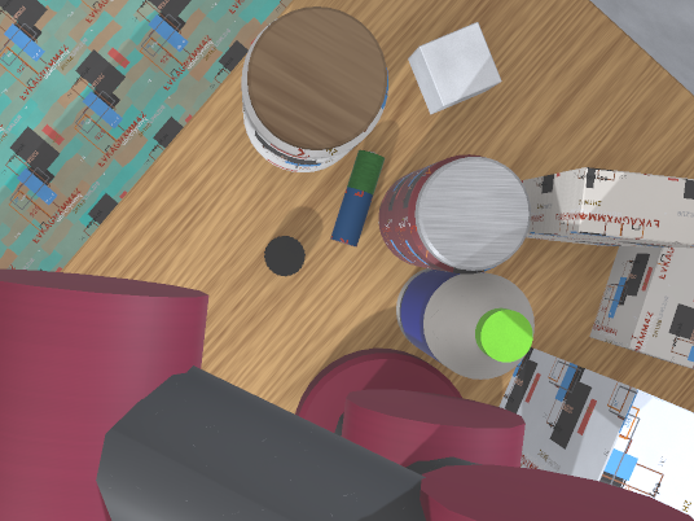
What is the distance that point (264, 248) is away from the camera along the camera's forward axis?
660 millimetres

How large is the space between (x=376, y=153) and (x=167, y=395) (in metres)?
0.36

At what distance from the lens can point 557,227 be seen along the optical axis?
0.53m

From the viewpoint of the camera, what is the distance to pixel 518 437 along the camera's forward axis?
0.48m

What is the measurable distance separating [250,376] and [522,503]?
14.55 inches

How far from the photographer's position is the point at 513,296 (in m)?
0.54

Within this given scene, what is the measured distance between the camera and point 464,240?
0.52 metres

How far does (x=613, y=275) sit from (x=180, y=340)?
0.44 meters

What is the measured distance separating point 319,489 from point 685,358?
1.297 feet

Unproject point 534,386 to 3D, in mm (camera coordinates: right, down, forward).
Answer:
(134, 91, 632)

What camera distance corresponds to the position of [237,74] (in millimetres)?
654

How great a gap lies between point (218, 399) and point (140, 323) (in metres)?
0.04

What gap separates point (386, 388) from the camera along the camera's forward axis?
63.7 centimetres

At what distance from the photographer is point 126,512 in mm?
320

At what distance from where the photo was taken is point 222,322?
0.66 metres

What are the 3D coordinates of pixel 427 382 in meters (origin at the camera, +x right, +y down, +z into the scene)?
(0.059, 0.090, 0.641)

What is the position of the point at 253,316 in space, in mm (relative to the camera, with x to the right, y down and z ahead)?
(-72, 43, 660)

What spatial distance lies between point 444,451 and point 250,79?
9.31 inches
